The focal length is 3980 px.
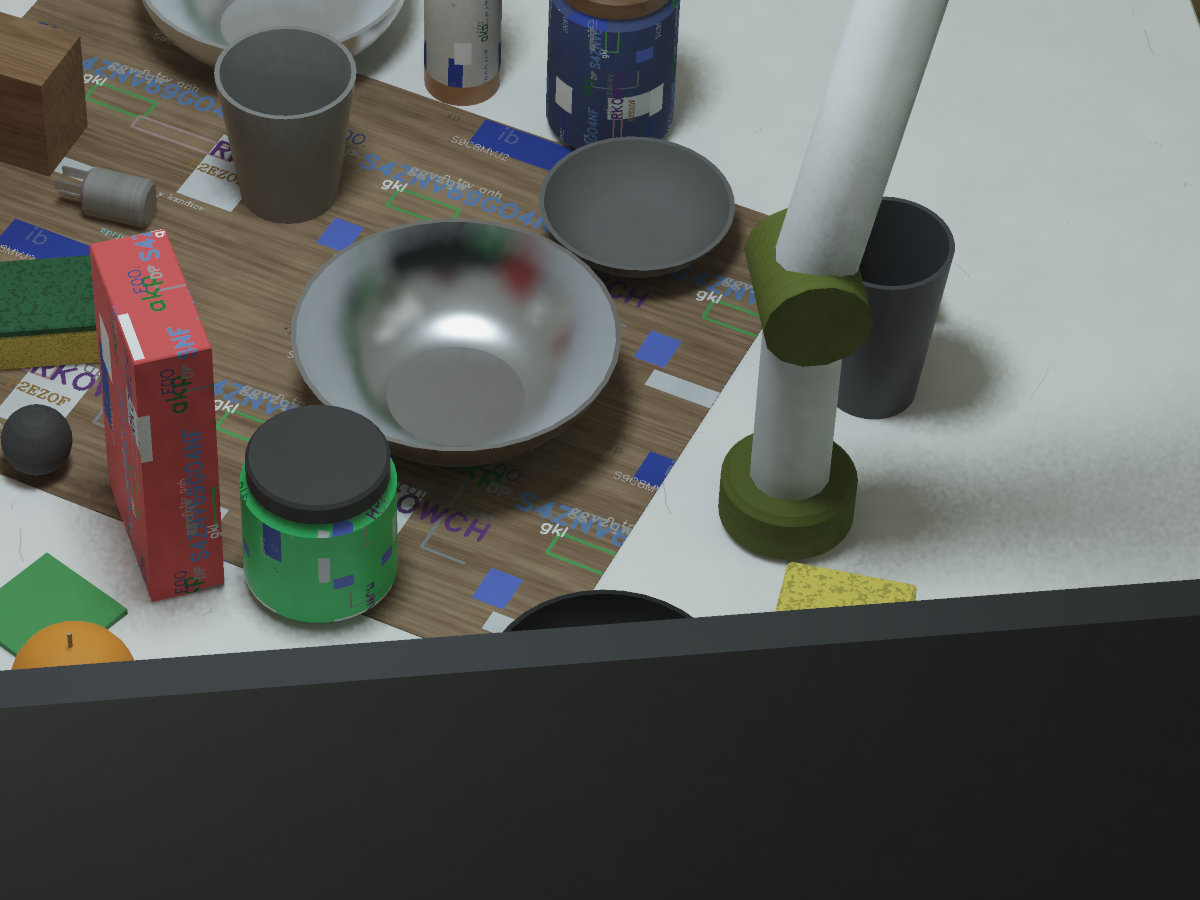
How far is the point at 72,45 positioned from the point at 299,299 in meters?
0.24

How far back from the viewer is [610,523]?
2.22 m

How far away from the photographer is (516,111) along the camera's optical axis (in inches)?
96.85

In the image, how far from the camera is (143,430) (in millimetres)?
2074

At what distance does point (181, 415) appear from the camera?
6.809ft

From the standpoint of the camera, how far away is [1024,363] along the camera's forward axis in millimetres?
2322

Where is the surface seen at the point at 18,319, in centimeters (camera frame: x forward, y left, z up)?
(227.3, 33.2, 7.5)

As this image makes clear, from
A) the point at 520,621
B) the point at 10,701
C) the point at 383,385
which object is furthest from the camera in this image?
the point at 383,385

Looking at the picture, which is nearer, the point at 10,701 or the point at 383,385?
the point at 10,701

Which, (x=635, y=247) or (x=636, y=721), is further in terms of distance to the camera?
(x=635, y=247)

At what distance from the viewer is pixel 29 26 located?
94.02 inches

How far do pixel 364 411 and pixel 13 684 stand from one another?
66.5 cm

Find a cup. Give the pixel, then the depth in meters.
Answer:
(897, 308), 2.209 meters

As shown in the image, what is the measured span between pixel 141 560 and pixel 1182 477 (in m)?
0.59

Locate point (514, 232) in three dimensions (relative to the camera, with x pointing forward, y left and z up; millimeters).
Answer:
(2304, 50, 126)

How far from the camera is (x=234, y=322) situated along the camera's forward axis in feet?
7.62

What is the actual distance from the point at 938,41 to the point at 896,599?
0.51m

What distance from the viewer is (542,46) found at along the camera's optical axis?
250.3 centimetres
